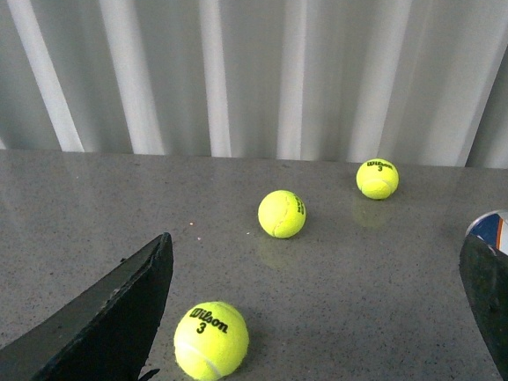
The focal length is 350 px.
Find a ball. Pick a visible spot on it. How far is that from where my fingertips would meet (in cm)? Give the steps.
Where the fingertips would meet: at (312, 249), depth ≈ 10.2 cm
Ball: at (212, 334), depth ≈ 30.6 cm
Ahead = object depth - fingertip depth = 30.6 - 10.2 = 20.4 cm
Right of the fingertips ≈ -6.9 cm
Down from the fingertips ≈ 11.9 cm
Straight-line distance = sqrt(ahead^2 + right^2 + down^2) = sqrt(20.4^2 + (-6.9)^2 + 11.9^2) = 24.6 cm
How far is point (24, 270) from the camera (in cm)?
43.0
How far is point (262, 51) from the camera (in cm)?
61.7
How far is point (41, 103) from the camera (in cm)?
66.4
